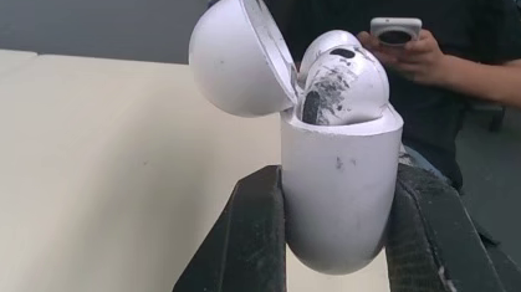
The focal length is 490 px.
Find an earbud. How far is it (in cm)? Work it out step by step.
Pixel: (347, 90)
Edges: (305, 83), (388, 83)
Apparent span = 388 - 305 = 83 px
True span: about 1.4 cm
Depth = focal length * true span / apparent span = 490 * 1.4 / 83 = 8.3 cm
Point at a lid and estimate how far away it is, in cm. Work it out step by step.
Pixel: (239, 56)
Edges: (216, 4), (263, 114)
Apparent span = sqrt((263 - 216)^2 + (114 - 4)^2) = 120 px
True span: about 1.9 cm
Depth = focal length * true span / apparent span = 490 * 1.9 / 120 = 7.8 cm
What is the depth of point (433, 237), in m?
0.067
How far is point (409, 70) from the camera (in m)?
0.830
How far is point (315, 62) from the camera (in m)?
0.081
